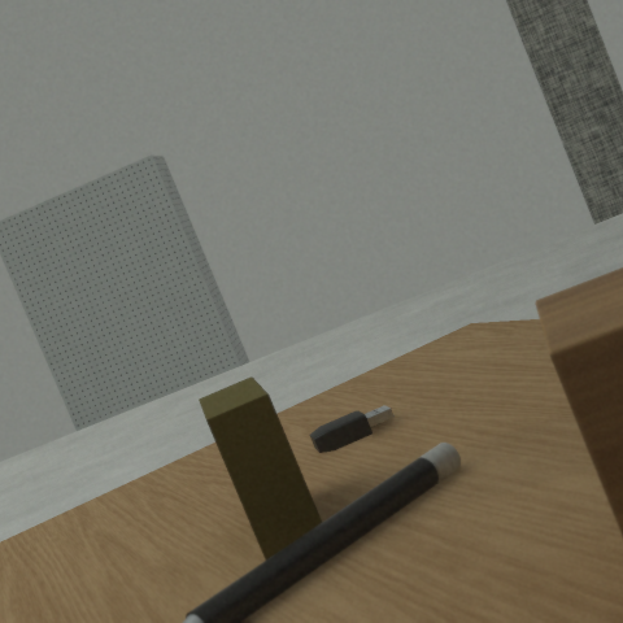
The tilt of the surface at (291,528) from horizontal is 90 degrees.
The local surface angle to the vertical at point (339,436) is 0 degrees.
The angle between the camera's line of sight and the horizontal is 5 degrees.
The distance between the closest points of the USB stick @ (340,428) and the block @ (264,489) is 6 cm.
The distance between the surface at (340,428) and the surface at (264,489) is 13 cm.
